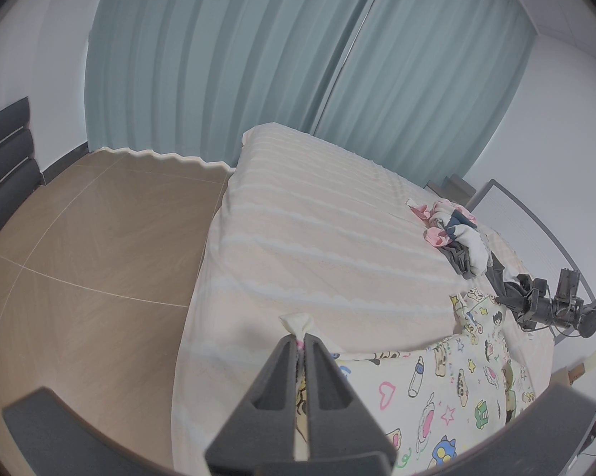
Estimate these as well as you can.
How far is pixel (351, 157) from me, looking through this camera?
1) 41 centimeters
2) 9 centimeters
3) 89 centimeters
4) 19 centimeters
3
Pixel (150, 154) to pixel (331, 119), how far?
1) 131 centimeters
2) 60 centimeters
1
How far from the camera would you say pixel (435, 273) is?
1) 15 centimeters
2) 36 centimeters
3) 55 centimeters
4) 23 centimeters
2
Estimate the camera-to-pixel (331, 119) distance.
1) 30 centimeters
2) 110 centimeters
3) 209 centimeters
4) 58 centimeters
2
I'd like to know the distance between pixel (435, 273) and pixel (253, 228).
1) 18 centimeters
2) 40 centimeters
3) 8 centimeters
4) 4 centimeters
2
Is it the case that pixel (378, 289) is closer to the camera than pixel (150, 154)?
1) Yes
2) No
1
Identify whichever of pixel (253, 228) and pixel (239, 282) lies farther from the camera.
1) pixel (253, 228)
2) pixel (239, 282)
1
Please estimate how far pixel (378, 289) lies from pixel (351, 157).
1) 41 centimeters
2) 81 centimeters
2
